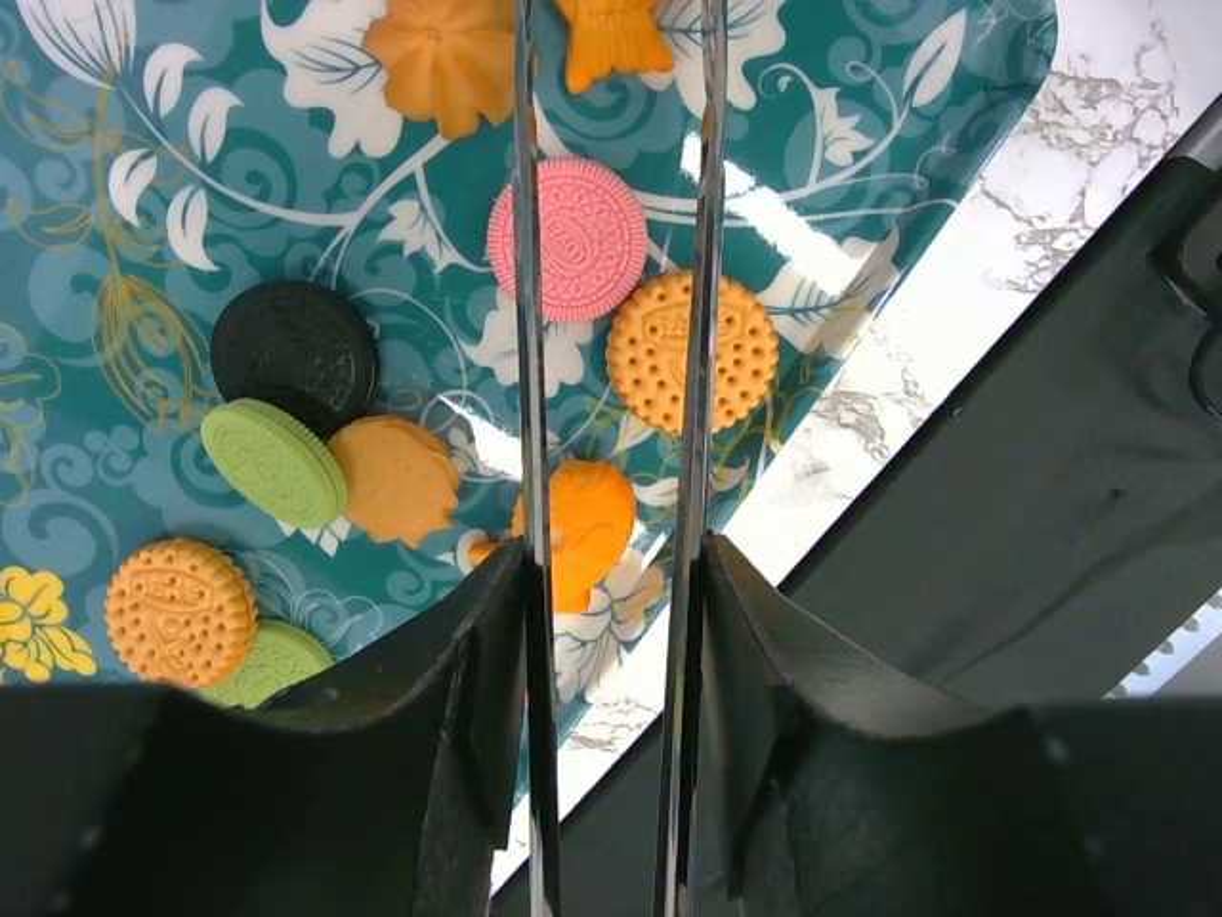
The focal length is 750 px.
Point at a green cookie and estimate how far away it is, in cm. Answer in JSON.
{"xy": [264, 453], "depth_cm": 20.4}
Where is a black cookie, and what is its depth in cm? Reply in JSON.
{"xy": [294, 348], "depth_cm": 20.8}
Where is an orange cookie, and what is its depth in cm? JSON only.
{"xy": [180, 600], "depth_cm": 22.8}
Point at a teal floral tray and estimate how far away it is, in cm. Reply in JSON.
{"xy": [201, 151], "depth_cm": 20.6}
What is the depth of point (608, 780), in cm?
27.2
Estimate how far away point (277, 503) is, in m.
0.22
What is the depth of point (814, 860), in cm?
6.4
